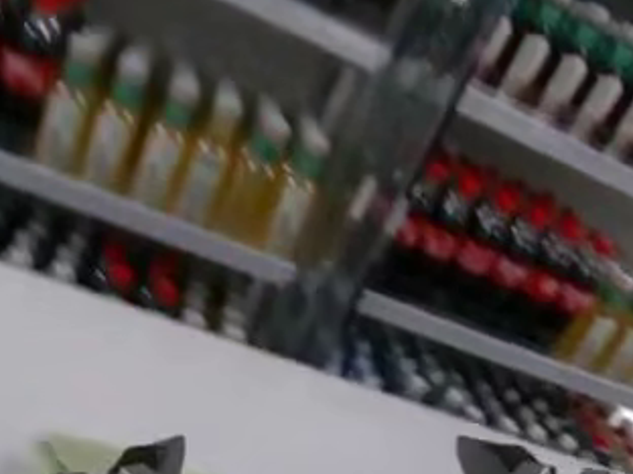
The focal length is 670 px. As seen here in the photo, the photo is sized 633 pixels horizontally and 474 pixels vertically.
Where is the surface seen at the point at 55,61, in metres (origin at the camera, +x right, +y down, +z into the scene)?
(-0.364, -0.244, 0.935)

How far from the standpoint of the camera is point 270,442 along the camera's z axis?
46.2 centimetres

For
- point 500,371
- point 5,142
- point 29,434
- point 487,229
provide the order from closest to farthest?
point 29,434, point 5,142, point 487,229, point 500,371

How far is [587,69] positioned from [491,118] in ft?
0.69

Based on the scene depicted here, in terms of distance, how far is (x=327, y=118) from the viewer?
131.1 cm

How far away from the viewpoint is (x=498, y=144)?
1418mm

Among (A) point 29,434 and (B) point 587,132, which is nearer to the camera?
(A) point 29,434

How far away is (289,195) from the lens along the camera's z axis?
3.426 feet

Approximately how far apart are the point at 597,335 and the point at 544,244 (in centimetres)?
21.8

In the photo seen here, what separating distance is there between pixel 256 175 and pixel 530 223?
0.47m

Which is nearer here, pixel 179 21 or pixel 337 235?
pixel 337 235

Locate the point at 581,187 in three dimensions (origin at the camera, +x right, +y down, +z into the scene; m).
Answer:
(0.578, -0.106, 1.503)

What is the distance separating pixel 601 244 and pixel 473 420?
387 millimetres

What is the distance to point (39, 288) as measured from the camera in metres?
0.50

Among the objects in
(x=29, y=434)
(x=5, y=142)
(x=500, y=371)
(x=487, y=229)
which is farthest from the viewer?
(x=500, y=371)

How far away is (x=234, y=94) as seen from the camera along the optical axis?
1052mm

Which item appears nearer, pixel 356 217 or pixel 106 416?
pixel 106 416

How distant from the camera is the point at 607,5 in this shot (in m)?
1.35

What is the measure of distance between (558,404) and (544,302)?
14.38 inches

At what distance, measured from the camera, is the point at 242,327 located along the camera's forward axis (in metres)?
1.16

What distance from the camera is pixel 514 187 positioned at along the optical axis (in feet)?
4.23

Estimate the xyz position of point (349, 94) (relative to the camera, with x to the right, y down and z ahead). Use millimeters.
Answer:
(62, -269, 1300)

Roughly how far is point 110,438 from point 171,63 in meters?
0.80
